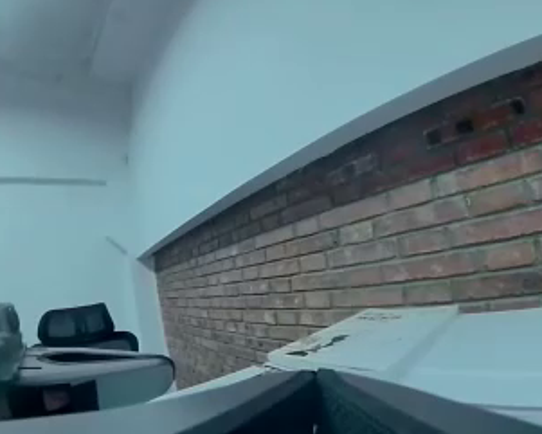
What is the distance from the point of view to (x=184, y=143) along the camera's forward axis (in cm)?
136.7

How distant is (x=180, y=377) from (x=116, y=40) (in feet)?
9.644

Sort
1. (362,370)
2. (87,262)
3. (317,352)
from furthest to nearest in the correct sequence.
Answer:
(87,262) → (317,352) → (362,370)

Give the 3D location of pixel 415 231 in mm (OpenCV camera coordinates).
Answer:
(334, 31, 577)

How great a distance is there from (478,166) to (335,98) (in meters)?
0.354

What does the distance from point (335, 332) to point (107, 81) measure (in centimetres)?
334.9

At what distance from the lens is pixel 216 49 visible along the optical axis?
3.738 ft

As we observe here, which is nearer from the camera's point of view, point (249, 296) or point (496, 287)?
point (496, 287)

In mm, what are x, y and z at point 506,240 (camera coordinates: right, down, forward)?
(463, 40, 415)

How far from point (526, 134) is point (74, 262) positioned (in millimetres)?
2910

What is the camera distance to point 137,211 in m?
2.241

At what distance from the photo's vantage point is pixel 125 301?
232.3 cm

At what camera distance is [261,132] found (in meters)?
0.832

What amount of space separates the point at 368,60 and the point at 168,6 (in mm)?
2211

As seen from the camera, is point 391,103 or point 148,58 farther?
point 148,58

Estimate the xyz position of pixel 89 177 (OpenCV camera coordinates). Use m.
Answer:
(-1.715, -0.383, 2.416)

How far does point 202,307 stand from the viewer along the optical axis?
61.36 inches

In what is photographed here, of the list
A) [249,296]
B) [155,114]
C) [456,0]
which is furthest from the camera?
[155,114]

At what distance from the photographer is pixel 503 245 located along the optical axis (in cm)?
42.0

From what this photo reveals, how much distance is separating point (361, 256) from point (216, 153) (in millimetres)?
683

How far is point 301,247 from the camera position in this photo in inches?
35.02

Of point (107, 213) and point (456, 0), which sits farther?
point (107, 213)

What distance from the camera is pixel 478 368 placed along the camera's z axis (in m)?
0.185
